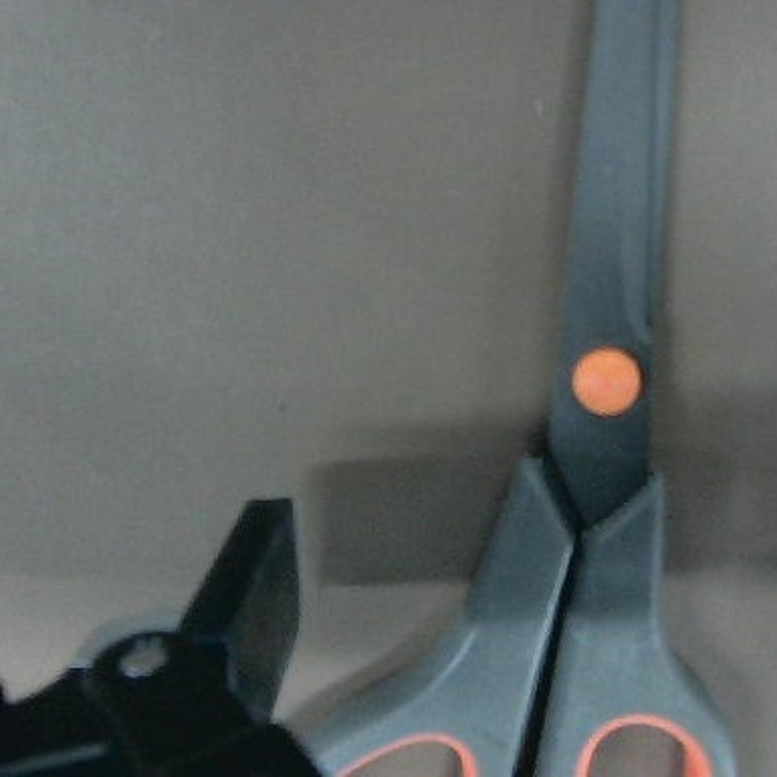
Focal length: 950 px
tell me up or down in the wrist image to point at the scissors at (553, 660) -> Needs to go down.
Please report the distance between the lens and the scissors at (553, 660). Report lengths in cm. -> It's roughly 15.1 cm from the lens.
